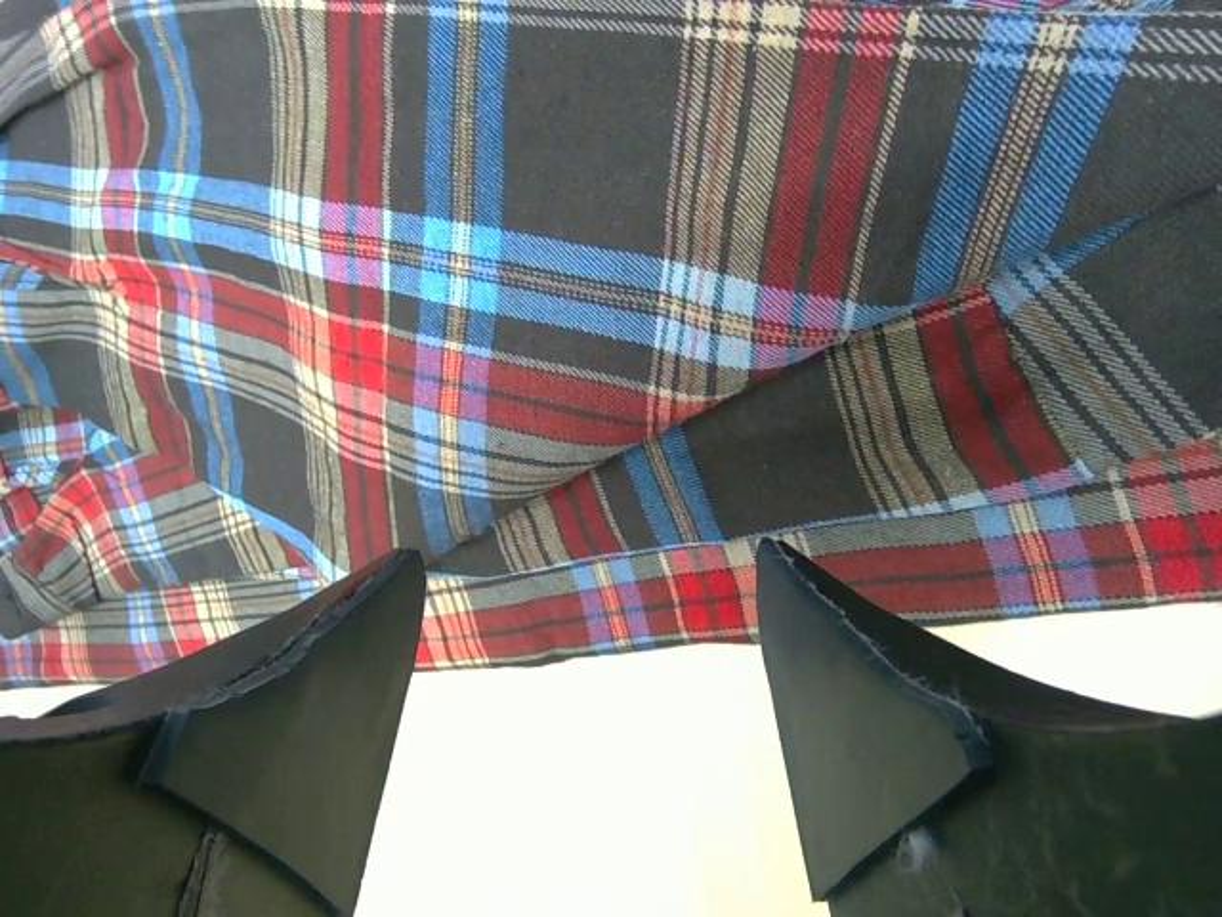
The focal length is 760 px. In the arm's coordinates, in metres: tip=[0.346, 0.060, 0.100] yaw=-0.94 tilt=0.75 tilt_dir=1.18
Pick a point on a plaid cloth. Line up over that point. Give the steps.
Plaid cloth: pixel (566, 297)
Spot straight below the gripper: (698, 482)
Offset right in the image ≈ -0.021 m
Offset up in the image ≈ 0.050 m
Image right, in the arm's axes = (cos(yaw), sin(yaw)) = (cos(-0.94), sin(-0.94)) = (0.590, -0.808)
Image up, in the arm's axes = (-sin(yaw), cos(yaw)) = (0.808, 0.590)
Move = offset right × image right + offset up × image up = -0.021 × (0.590, -0.808) + 0.050 × (0.808, 0.590) = (0.028, 0.046) m
Target = tip + move = (0.346, 0.060) + (0.028, 0.046) = (0.374, 0.106) m
Length of the move = √(0.028² + 0.046²) = 0.054 m
Lined up before the move (within 0.02 m)? 0.054 ≥ 0.02, so no
